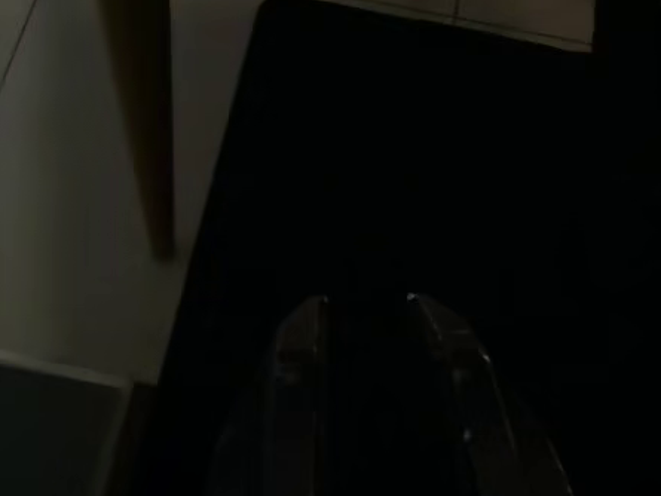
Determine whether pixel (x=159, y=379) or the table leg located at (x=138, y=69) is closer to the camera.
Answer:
Looks like the table leg located at (x=138, y=69).
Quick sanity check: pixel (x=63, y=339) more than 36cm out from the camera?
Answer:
Yes
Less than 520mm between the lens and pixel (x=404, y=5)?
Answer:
No
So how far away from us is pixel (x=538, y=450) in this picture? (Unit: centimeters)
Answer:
7.2cm from the camera.
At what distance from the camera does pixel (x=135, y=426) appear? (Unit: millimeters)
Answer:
I'd estimate 644mm.
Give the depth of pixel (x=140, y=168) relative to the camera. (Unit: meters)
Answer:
It's about 0.615m away.
